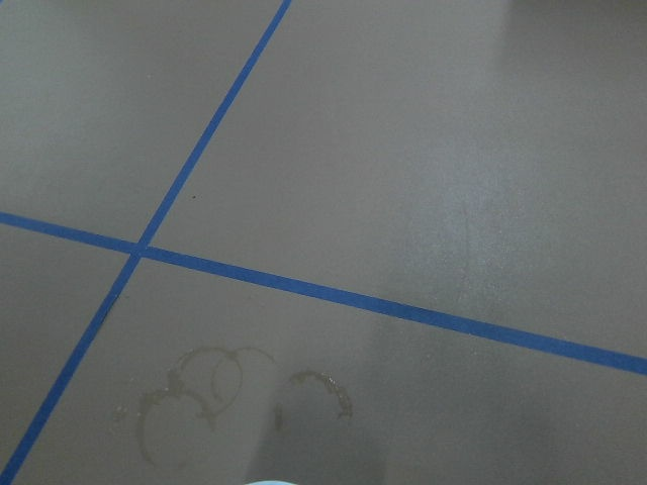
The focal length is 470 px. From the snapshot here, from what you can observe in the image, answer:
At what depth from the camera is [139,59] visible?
0.489 meters

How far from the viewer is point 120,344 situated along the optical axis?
1.057 feet

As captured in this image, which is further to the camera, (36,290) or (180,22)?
(180,22)

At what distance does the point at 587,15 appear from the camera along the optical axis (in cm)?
43.1

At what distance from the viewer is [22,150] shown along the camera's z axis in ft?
1.442

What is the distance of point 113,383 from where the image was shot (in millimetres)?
308

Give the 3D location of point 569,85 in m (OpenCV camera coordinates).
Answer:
(0.206, -0.130, 0.390)

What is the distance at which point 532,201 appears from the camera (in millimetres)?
337

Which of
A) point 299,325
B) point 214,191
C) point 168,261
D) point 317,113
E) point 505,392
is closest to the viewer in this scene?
point 505,392

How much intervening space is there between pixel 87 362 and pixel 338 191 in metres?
0.216

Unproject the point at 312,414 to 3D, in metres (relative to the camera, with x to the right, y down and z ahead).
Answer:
(-0.007, 0.105, 0.281)

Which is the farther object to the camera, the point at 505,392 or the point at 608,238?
the point at 608,238

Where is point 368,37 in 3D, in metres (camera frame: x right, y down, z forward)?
(0.044, -0.199, 0.456)

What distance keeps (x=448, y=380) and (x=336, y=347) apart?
0.235ft

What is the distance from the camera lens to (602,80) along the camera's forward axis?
38.8cm

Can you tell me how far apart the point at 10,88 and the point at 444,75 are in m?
0.448

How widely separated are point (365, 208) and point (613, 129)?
202 millimetres

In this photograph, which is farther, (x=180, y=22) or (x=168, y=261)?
(x=180, y=22)

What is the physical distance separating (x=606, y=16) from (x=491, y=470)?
1.345 feet

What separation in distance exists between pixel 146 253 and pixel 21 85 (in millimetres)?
287

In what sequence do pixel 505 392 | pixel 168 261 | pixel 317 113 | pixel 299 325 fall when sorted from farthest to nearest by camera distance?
pixel 317 113, pixel 168 261, pixel 299 325, pixel 505 392

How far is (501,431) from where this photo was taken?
0.263m

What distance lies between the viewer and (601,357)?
0.907 ft
